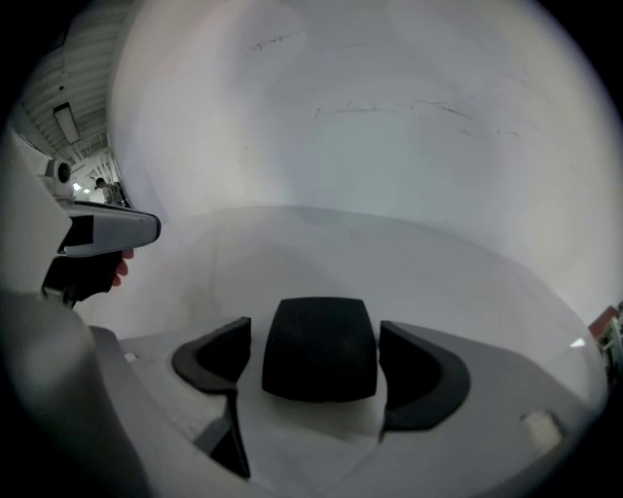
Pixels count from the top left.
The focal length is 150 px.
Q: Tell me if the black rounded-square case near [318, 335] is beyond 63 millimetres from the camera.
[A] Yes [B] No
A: A
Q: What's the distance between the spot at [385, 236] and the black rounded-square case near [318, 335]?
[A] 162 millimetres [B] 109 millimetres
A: A
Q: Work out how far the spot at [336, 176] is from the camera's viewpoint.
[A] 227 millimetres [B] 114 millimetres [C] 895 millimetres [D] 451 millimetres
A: A
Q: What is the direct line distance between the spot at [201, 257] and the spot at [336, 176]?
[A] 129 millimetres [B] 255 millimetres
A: B
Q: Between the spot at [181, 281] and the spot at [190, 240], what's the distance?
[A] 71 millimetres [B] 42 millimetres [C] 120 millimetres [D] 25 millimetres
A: C
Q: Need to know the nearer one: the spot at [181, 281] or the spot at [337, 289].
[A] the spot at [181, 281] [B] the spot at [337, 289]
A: B
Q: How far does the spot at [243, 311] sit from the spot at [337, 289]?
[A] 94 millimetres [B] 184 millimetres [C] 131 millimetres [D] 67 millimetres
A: A
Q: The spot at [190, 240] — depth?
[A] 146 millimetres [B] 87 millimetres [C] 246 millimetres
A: C
